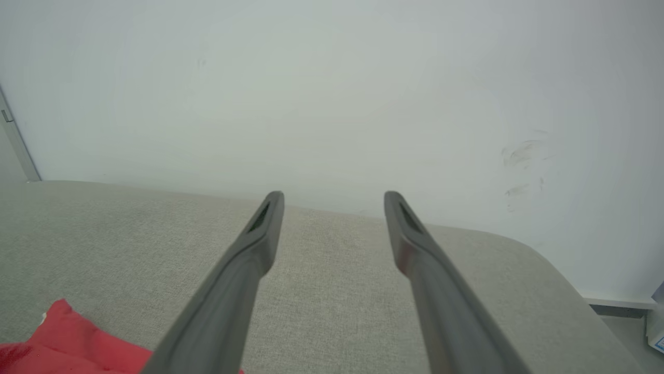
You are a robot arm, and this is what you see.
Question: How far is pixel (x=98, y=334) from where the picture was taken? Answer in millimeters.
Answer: roughly 232 millimeters

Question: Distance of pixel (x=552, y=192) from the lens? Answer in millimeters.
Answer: roughly 583 millimeters

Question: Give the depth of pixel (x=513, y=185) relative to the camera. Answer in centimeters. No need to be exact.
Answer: roughly 59 centimeters

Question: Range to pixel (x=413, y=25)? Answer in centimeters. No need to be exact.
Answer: roughly 48 centimeters

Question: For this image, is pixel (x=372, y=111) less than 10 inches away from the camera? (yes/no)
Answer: no

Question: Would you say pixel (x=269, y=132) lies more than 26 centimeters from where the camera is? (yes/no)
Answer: yes

